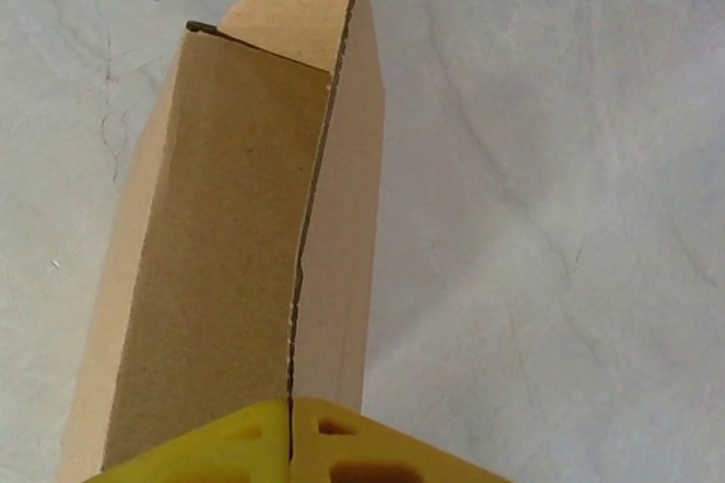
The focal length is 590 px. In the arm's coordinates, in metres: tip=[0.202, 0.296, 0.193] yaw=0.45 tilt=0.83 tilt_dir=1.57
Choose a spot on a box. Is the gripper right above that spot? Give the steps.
Box: pixel (242, 241)
Going straight down, the gripper lands at: (210, 420)
Error right in the picture ≈ 0.006 m
Error up in the picture ≈ 0.039 m
Picture right, in the arm's axes = (cos(yaw), sin(yaw)) = (cos(0.45), sin(0.45)) = (0.900, 0.435)
Picture up, in the arm's axes = (-sin(yaw), cos(yaw)) = (-0.435, 0.900)
Move = error right × picture right + error up × picture up = 0.006 × (0.900, 0.435) + 0.039 × (-0.435, 0.900) = (-0.012, 0.038) m
Target = tip + move = (0.202, 0.296) + (-0.012, 0.038) = (0.190, 0.334) m
Length of the move = √((-0.012)² + 0.038²) = 0.040 m
Lined up (within 0.02 m)? 0.040 ≥ 0.02, so no
